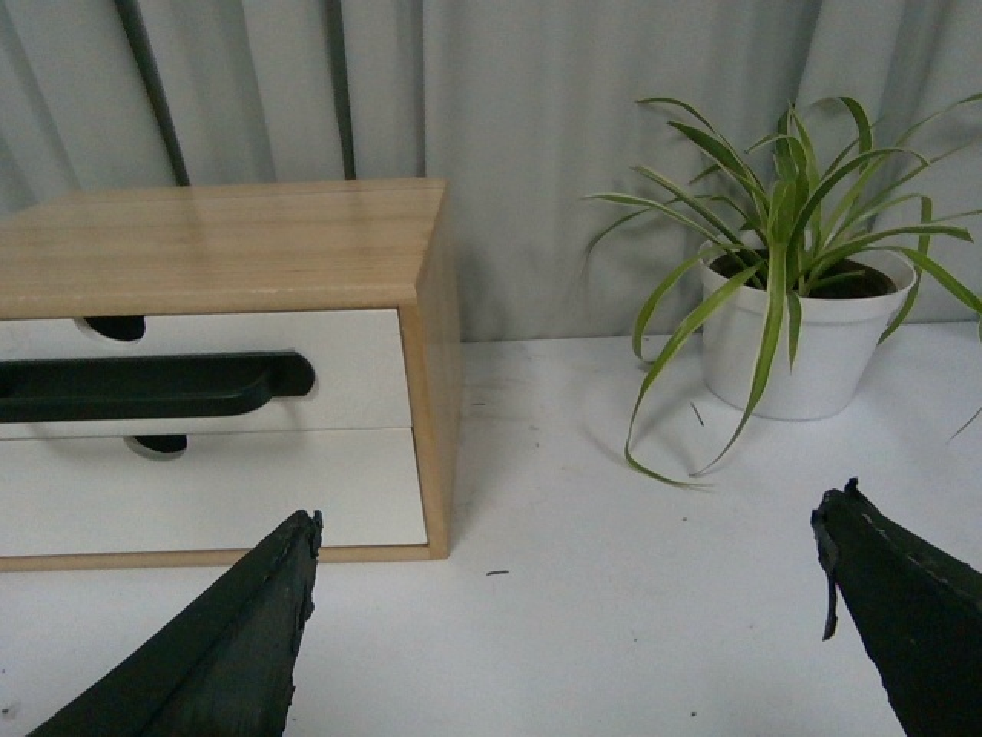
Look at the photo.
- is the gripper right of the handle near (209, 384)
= Yes
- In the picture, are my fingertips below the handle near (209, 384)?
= Yes
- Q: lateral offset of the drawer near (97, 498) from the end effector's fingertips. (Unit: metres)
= left by 0.274
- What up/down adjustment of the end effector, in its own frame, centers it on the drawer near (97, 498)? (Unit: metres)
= down by 0.206
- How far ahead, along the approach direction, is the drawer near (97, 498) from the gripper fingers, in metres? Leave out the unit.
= 0.235
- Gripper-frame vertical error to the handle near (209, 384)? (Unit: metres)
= down by 0.102
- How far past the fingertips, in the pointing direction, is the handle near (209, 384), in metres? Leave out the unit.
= 0.211
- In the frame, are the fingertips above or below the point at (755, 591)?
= Above
